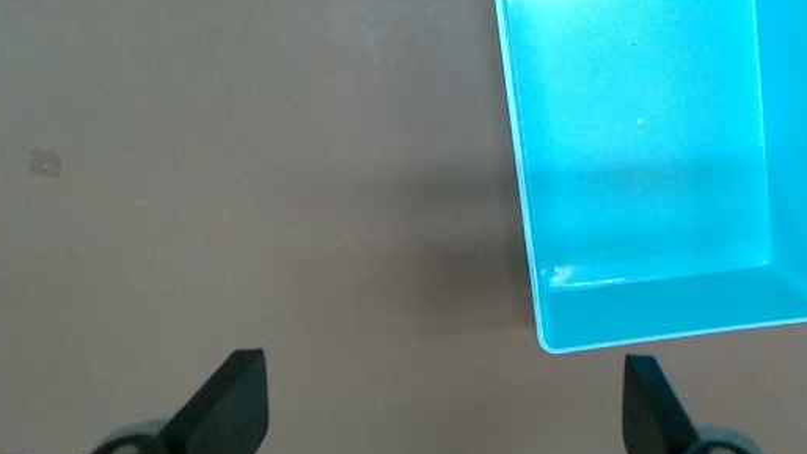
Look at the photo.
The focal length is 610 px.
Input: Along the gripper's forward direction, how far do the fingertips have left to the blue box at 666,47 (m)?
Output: The blue box at 666,47 is 0.395 m ahead.
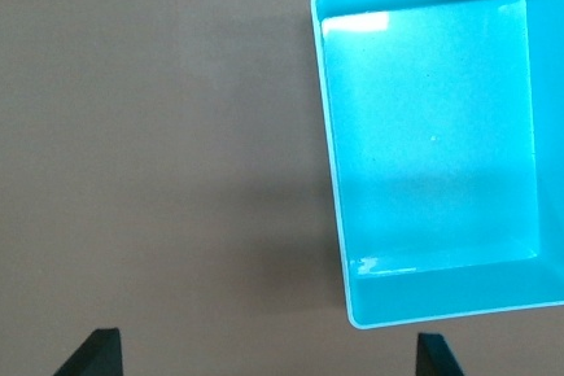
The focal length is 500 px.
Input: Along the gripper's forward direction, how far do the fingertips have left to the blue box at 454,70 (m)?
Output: The blue box at 454,70 is 0.396 m ahead.
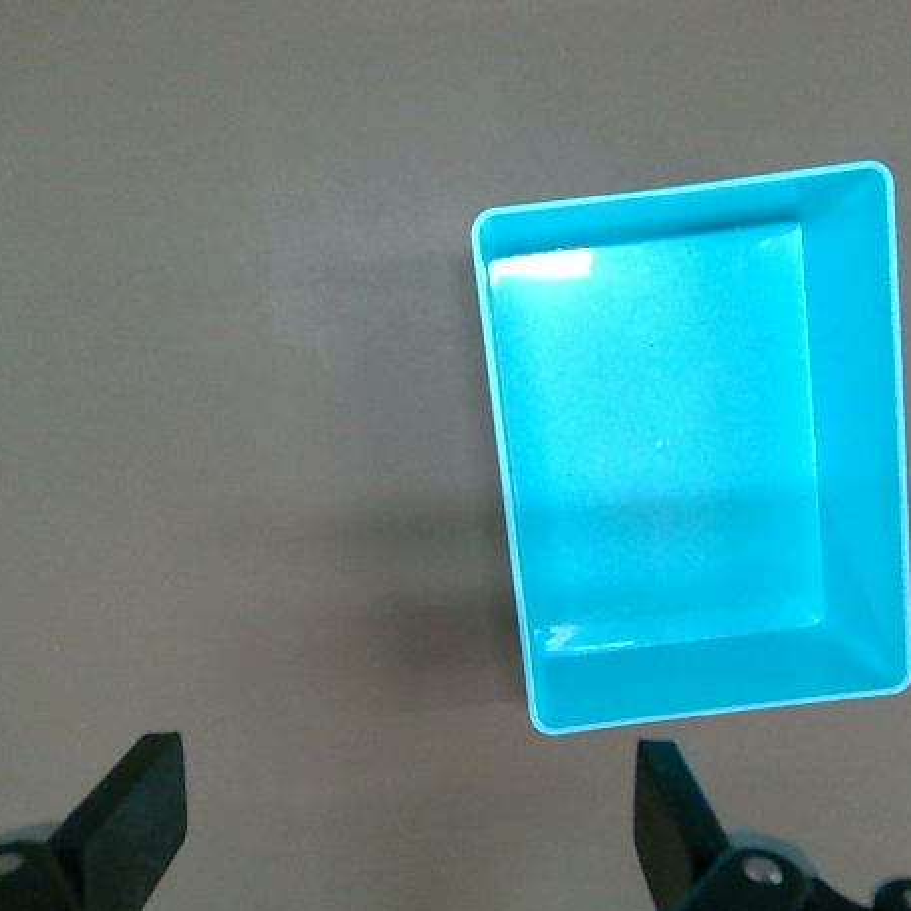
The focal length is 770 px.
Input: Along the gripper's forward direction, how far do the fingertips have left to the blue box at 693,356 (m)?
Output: The blue box at 693,356 is 0.396 m ahead.
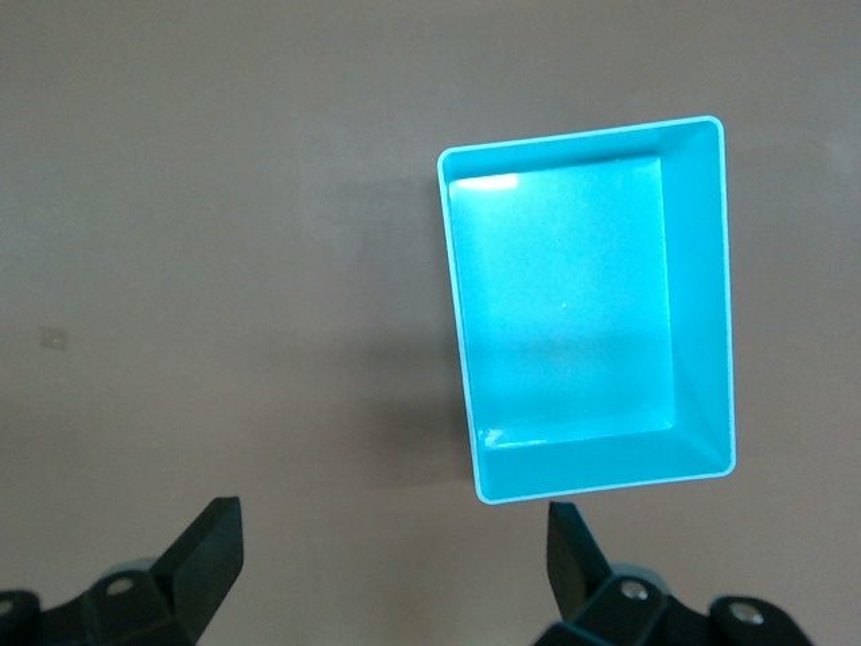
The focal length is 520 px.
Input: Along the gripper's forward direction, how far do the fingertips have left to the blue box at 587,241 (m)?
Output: The blue box at 587,241 is 0.395 m ahead.
